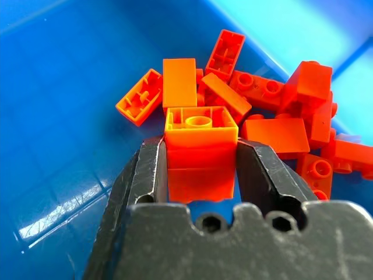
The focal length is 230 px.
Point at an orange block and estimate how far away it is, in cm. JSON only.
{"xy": [199, 149], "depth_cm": 9.9}
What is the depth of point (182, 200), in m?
0.111
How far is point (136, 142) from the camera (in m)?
0.140
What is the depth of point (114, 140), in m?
0.140
